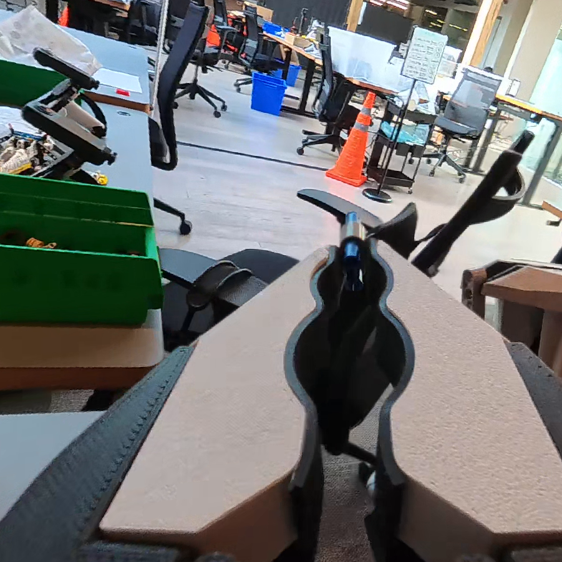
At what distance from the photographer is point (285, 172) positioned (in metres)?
3.995

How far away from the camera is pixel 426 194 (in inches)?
177.71

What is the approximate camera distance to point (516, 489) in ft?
0.210

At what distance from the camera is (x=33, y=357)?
582 mm

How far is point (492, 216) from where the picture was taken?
753 millimetres

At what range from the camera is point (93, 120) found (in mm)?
1271

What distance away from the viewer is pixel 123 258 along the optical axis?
60.5 cm

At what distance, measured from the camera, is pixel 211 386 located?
0.089 meters

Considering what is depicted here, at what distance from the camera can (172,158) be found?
2227mm
